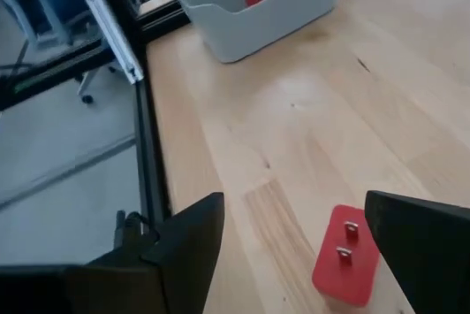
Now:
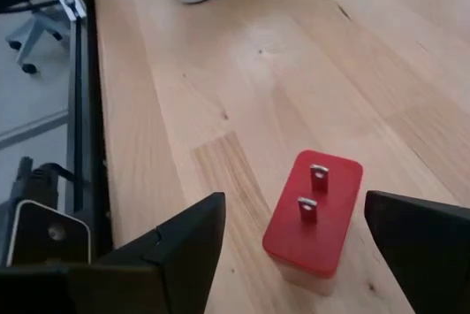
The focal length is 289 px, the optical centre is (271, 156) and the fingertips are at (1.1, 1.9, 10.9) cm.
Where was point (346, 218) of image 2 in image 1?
[374, 260]
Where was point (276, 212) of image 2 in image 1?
[320, 256]
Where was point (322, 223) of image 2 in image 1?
[356, 265]
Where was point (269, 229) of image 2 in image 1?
[315, 269]
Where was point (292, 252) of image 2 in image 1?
[333, 286]
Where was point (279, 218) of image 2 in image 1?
[322, 260]
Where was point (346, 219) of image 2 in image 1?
[374, 260]
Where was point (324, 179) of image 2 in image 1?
[355, 232]
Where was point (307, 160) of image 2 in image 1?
[342, 214]
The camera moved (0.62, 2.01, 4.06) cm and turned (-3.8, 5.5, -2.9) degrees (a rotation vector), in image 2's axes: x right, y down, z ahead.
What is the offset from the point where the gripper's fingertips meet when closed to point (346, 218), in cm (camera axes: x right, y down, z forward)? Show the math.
In image 1: (374, 260)
Lens distortion: small
Corrected for the turn = (374, 260) rotated by (3.8, -5.5, 2.9) degrees = (337, 240)
Disparity in y = 240 - 218 = 22 px
Pixels from centre = 240 - 156 = 84 px
Depth = (focal length * move down - pixels from centre * move ahead) / disparity = (289 * 2.01 - 84 * 4.06) / 22 = (580.89 - 341.04) / 22 = 239.85 / 22 = 10.9 cm
Right of the camera = (x - centre x) * depth / focal length = (346 - 271) * 10.9 / 289 = 2.8 cm
Down from the camera = (y - centre y) * depth / focal length = (218 - 156) * 10.9 / 289 = 2.3 cm
Offset = (right, down, depth) - fingertips = (2.8, 2.3, 10.9) - (1.1, 1.9, 10.9) = (1.7, 0.4, 0.0) cm
Between the fingers? yes
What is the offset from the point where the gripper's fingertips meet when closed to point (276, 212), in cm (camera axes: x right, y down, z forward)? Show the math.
In image 1: (320, 256)
Lens distortion: small
Corrected for the turn = (320, 256) rotated by (3.8, -5.5, 2.9) degrees = (287, 236)
Disparity in y = 236 - 212 = 24 px
Pixels from centre = 236 - 156 = 80 px
Depth = (focal length * move down - pixels from centre * move ahead) / disparity = (289 * 2.01 - 80 * 4.06) / 24 = (580.89 - 324.8) / 24 = 256.09 / 24 = 10.7 cm
Right of the camera = (x - centre x) * depth / focal length = (276 - 271) * 10.7 / 289 = 0.2 cm
Down from the camera = (y - centre y) * depth / focal length = (212 - 156) * 10.7 / 289 = 2.1 cm
Offset = (right, down, depth) - fingertips = (0.2, 2.1, 10.7) - (1.1, 1.9, 10.9) = (-0.9, 0.2, -0.2) cm
Between the fingers? yes
